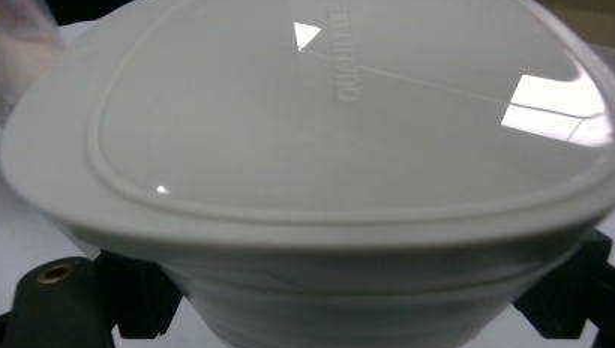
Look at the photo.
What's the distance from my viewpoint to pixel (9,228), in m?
0.224
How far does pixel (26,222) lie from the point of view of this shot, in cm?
22.7
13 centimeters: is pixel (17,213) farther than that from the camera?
Yes
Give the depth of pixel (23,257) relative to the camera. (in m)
0.208
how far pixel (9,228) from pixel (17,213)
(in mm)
13
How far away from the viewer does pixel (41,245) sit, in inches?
8.4
